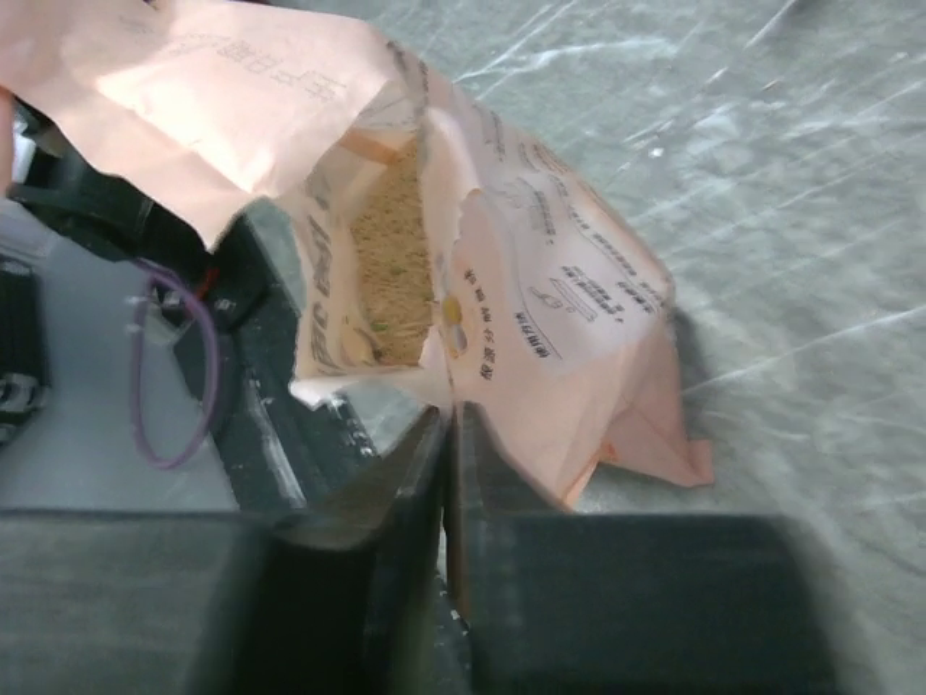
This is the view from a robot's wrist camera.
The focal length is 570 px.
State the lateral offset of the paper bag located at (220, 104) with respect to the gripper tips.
left by 1.9 inches
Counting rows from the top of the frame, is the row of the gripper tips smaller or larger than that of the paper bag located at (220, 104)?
larger
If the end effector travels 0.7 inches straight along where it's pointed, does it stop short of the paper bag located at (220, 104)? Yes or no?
yes
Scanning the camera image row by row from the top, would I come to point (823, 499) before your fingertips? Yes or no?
no
